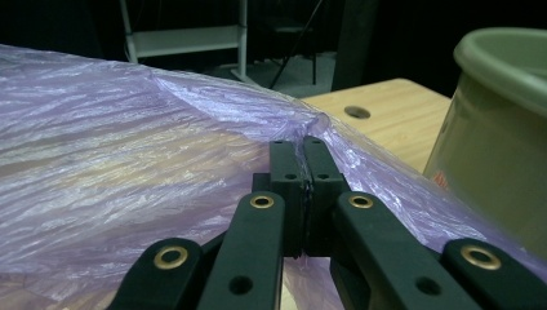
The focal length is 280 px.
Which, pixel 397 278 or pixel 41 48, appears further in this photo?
pixel 41 48

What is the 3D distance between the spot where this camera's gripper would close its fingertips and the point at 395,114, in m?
0.48

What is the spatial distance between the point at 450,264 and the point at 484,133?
0.459 ft

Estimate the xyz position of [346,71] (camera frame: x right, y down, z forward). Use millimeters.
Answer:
(421, -470, 1586)

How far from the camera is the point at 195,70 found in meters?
2.22

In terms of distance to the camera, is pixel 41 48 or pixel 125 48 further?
pixel 125 48

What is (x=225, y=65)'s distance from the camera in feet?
7.63

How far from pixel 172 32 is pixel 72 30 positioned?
584 millimetres

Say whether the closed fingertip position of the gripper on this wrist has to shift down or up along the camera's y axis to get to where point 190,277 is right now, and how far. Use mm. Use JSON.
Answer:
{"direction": "down", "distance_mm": 16}

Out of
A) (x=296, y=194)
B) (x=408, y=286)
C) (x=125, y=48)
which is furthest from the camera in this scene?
(x=125, y=48)

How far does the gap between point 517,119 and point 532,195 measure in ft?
0.13

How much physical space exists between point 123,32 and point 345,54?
1294mm

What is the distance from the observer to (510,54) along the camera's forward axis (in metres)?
0.24

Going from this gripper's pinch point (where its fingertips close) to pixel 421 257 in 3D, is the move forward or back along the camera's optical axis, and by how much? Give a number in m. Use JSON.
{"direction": "back", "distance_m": 0.059}

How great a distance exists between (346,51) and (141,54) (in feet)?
4.04

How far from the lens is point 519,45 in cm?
23.3

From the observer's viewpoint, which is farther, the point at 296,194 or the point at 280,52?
the point at 280,52

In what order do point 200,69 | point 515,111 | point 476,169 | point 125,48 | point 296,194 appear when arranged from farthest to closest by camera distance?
point 200,69
point 125,48
point 476,169
point 515,111
point 296,194

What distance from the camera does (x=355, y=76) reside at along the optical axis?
1563 millimetres

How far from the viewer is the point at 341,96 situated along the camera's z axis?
0.58m

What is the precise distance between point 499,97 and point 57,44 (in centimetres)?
180.0

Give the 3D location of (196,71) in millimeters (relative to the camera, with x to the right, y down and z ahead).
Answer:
(-605, -662, 2232)

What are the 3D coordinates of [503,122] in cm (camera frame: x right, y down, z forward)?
(12.3, -1.7, 14.7)

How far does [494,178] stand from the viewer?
15.9 centimetres

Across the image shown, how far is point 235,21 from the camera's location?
6.734 feet

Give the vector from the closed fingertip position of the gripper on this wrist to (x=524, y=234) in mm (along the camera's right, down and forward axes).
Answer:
(124, 36, 36)

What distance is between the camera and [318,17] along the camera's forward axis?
204.4 cm
